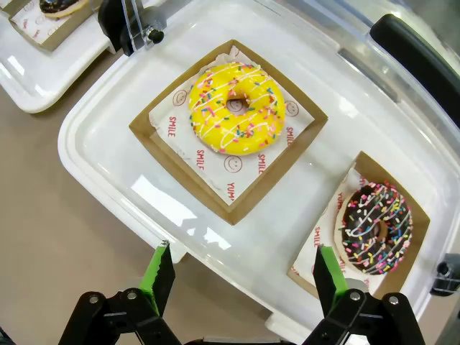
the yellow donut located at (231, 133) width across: 8.8 centimeters.
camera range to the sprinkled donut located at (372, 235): 21.3 centimeters.
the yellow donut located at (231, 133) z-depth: 22.0 centimeters.
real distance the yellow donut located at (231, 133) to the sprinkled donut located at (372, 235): 16.1 centimeters.
